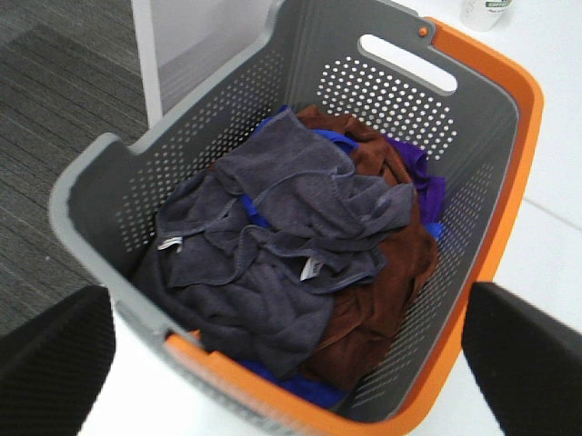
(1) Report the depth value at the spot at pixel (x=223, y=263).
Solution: Roughly 16 in from the viewpoint.
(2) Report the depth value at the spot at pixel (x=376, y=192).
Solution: Roughly 17 in from the viewpoint.
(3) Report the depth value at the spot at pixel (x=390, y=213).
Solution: Roughly 16 in from the viewpoint.
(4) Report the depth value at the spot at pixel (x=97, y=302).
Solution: Roughly 4 in from the viewpoint.
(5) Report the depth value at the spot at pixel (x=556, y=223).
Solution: Roughly 23 in from the viewpoint.
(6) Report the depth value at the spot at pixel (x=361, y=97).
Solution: Roughly 21 in from the viewpoint.
